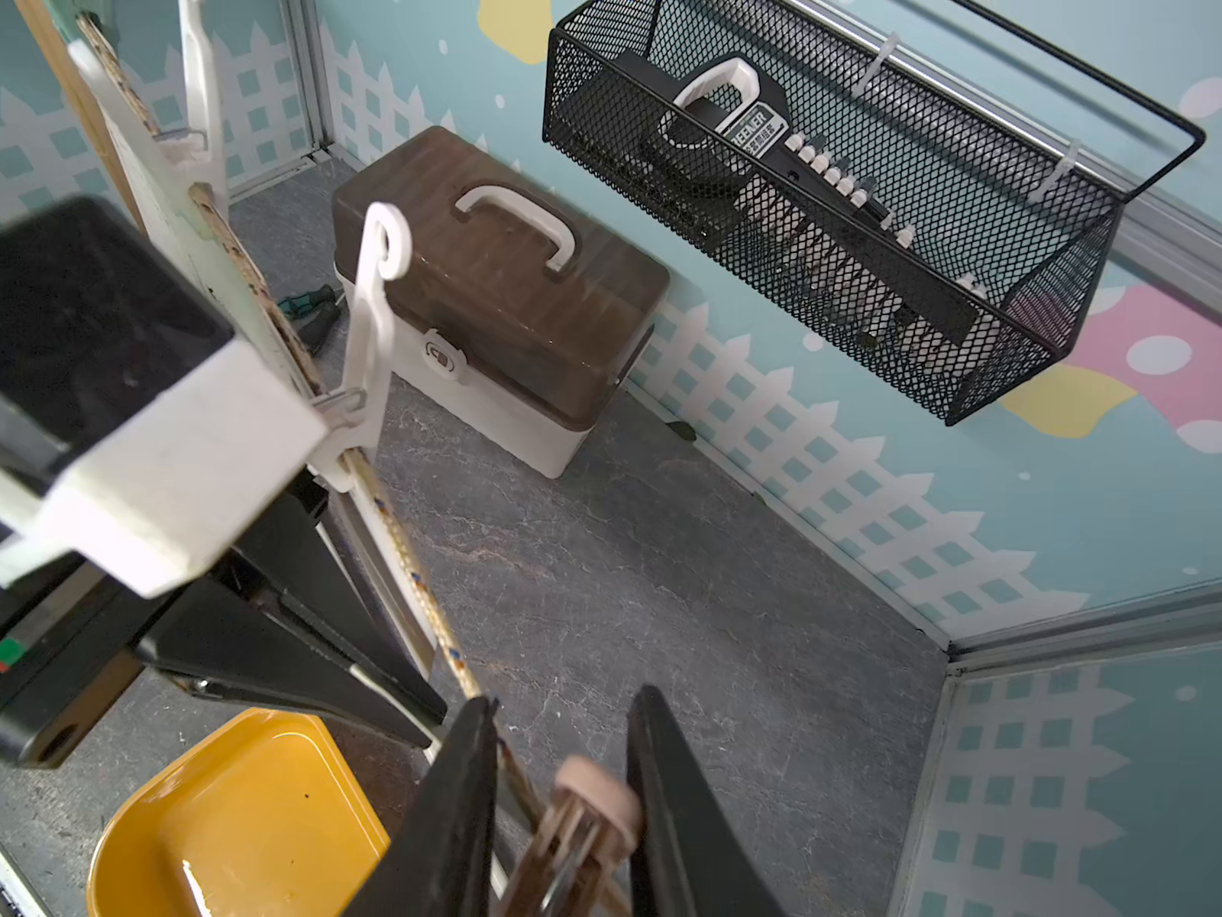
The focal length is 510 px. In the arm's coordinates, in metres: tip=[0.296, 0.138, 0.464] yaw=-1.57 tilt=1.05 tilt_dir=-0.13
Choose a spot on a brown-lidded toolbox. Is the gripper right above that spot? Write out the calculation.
Brown-lidded toolbox: pixel (523, 300)
Where the gripper would land: (439, 786)
Gap right in the image ~ 0.018 m
Gap up in the image ~ 0.353 m
Image right, in the arm's axes = (cos(yaw), sin(yaw)) = (cos(-1.57), sin(-1.57)) = (0.001, -1.000)
Image up, in the arm's axes = (-sin(yaw), cos(yaw)) = (1.000, 0.001)
Move = gap right * image right + gap up * image up = 0.018 * (0.001, -1.000) + 0.353 * (1.000, 0.001) = (0.353, -0.018) m
New position = tip + move = (0.296, 0.138) + (0.353, -0.018) = (0.649, 0.120) m
Length of the move = sqrt(0.353**2 + (-0.018)**2) = 0.353 m
Lined up (within 0.02 m)? 0.353 >= 0.02, so no
